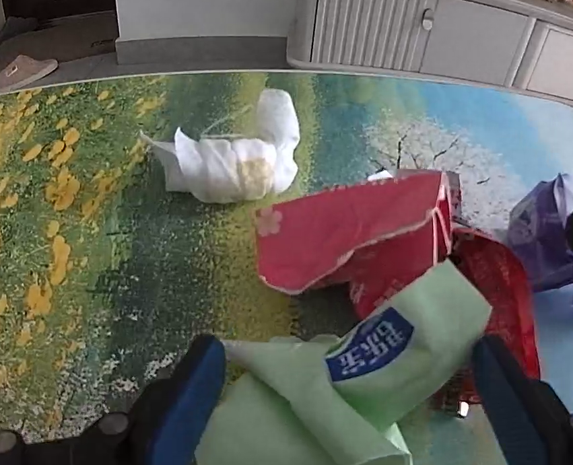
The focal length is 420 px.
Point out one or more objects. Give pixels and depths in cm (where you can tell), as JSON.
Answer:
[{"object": "white wad", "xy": [234, 159], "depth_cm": 18.2}, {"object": "pink pack", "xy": [355, 234], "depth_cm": 13.3}, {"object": "red wrapper", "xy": [497, 294]}, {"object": "green wrapper", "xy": [327, 409], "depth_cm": 10.9}]

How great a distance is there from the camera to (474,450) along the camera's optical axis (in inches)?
4.87

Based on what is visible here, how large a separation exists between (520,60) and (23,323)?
1.198 m

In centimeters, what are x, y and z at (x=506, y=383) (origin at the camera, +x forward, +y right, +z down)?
(8.2, 5.0, 3.6)

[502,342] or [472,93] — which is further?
[472,93]

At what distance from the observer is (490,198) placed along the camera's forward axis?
21.0 cm

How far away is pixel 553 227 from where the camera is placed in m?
0.147

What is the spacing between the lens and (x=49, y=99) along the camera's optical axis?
270 mm

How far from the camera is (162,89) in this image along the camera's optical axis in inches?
10.74

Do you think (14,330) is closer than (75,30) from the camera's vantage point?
Yes

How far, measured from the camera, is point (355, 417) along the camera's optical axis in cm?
10.6

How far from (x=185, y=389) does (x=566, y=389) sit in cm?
15.0

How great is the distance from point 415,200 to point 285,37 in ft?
4.091

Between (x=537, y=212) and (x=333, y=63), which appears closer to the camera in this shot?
(x=537, y=212)

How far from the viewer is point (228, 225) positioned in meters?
0.193

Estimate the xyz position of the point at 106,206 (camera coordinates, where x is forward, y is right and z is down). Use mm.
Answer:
(200, -94, -13)

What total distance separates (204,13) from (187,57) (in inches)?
6.52

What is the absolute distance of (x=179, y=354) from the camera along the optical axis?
0.150m
